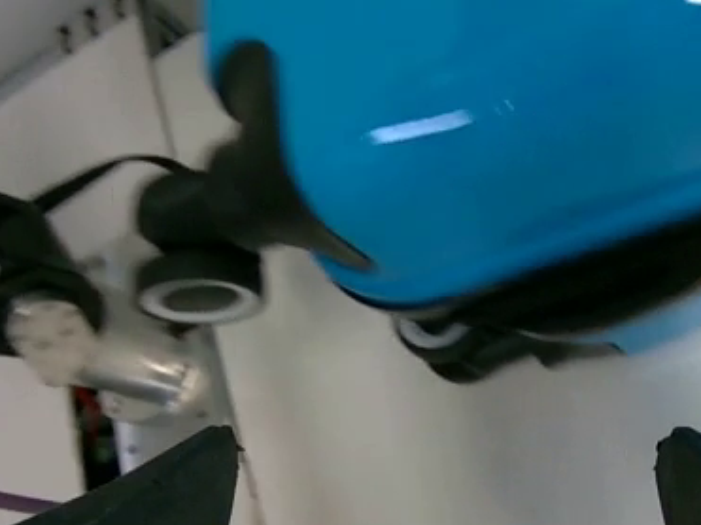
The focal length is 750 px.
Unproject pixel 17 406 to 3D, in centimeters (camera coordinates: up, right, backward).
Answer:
(-11.0, -24.8, -58.9)

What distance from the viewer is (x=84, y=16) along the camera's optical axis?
0.722 m

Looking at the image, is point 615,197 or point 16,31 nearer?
point 615,197

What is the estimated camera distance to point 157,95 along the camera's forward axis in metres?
0.628

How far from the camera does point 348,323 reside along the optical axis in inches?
18.69

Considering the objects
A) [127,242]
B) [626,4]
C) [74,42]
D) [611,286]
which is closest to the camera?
[626,4]

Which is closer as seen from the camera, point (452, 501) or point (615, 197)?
point (615, 197)

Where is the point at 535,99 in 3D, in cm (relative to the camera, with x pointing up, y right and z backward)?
(4.9, 5.5, -22.2)

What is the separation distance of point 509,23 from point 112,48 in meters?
0.520

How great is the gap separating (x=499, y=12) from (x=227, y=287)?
0.172m

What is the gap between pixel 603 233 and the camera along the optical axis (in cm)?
26.7

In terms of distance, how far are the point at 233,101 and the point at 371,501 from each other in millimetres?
250

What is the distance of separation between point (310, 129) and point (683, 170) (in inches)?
4.86

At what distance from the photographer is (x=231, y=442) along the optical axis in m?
0.149

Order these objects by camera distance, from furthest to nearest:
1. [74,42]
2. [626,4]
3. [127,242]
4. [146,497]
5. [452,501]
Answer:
[74,42]
[127,242]
[452,501]
[626,4]
[146,497]

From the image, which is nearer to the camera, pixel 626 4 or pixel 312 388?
pixel 626 4

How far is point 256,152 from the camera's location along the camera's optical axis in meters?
0.266

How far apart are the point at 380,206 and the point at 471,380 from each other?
7.72 inches

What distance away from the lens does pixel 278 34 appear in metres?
0.271

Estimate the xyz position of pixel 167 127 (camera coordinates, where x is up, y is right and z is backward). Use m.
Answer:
(0.103, -0.139, -0.614)

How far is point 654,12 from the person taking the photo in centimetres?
20.7

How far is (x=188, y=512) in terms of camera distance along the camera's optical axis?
12.3 centimetres

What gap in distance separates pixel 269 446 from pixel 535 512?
0.178 m
